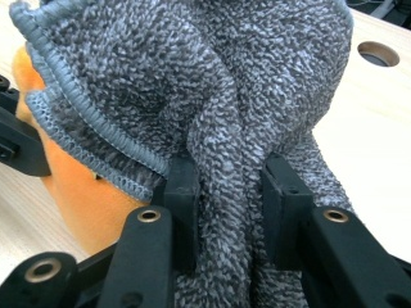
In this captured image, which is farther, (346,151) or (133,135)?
(346,151)

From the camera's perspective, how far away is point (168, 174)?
8.0 centimetres

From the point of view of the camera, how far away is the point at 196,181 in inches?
3.06

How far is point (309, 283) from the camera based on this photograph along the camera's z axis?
0.07 meters

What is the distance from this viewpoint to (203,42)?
0.266 feet

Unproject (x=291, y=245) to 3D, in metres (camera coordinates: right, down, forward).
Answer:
(0.023, 0.025, 0.075)

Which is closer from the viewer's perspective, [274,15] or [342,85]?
[274,15]

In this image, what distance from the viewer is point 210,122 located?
83mm

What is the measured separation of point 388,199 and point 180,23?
0.745 feet

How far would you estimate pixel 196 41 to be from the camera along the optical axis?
0.261ft

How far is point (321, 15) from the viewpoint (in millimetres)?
91

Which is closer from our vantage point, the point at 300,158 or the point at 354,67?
the point at 300,158

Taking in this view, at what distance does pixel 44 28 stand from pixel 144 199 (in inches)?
2.21

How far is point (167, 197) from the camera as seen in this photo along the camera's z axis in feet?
0.23

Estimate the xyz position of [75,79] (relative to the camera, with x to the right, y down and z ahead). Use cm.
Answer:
(-3.7, -2.1, 7.9)

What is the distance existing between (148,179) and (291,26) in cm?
6.8

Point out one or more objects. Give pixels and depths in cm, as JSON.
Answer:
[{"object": "grey cloth", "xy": [212, 84], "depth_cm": 8.3}]

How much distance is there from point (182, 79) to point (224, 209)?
3.9 centimetres
